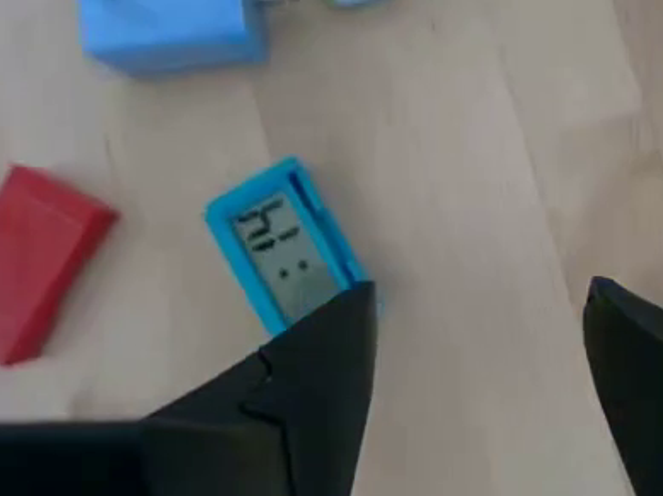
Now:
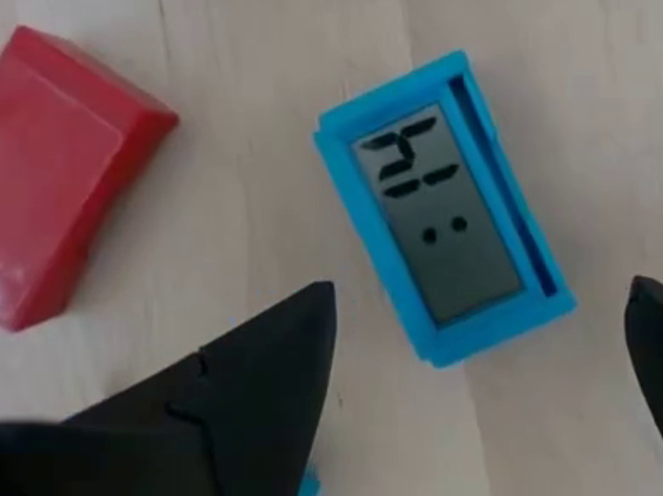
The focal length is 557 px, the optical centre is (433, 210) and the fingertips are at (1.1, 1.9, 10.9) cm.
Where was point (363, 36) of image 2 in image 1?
[238, 153]
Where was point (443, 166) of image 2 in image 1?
[290, 229]
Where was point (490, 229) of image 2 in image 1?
[323, 266]
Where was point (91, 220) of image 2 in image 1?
[61, 286]
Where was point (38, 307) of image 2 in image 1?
[22, 348]
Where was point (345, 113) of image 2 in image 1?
[223, 201]
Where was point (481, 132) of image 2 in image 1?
[310, 205]
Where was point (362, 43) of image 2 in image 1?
[237, 158]
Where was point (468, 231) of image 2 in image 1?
[309, 269]
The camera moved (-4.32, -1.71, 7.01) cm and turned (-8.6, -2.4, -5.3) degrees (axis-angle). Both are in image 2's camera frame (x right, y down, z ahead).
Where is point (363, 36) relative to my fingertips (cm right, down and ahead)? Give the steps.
Match in image 1: (238, 153)
Lens distortion: small
With the camera's turn undone = (238, 153) rotated by (8.6, 2.4, 5.3) degrees = (269, 51)
Parallax in x = 269 − 363 = -94 px
Pixels from centre = 269 − 433 = -164 px
Depth = (focal length × move right − pixels from centre × move ahead) / parallax = (557 × (-4.32) − (-164) × 7.01) / (-94) = (-2406.24 − (-1149.64)) / (-94) = -1256.6 / (-94) = 13.4 cm
Right of the camera = (x − centre x) × depth / focal length = (363 − 433) × 13.4 / 557 = -1.7 cm
Down from the camera = (y − centre y) × depth / focal length = (36 − 210) × 13.4 / 557 = -4.2 cm
From the fingertips = (right, down, depth) − fingertips = (-1.7, -4.2, 13.4) − (1.1, 1.9, 10.9) = (-2.8, -6.1, 2.5) cm
Between the fingers? no
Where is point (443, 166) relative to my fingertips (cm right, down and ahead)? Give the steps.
Match in image 1: (290, 229)
Lens distortion: small
With the camera's turn undone = (290, 229) rotated by (8.6, 2.4, 5.3) degrees = (316, 133)
Parallax in x = 316 − 443 = -127 px
Pixels from centre = 316 − 433 = -117 px
Depth = (focal length × move right − pixels from centre × move ahead) / parallax = (557 × (-4.32) − (-117) × 7.01) / (-127) = (-2406.24 − (-820.17)) / (-127) = -1586.07 / (-127) = 12.5 cm
Right of the camera = (x − centre x) × depth / focal length = (443 − 433) × 12.5 / 557 = 0.2 cm
Down from the camera = (y − centre y) × depth / focal length = (166 − 210) × 12.5 / 557 = -1.0 cm
From the fingertips = (right, down, depth) − fingertips = (0.2, -1.0, 12.5) − (1.1, 1.9, 10.9) = (-0.9, -2.9, 1.6) cm
Between the fingers? no
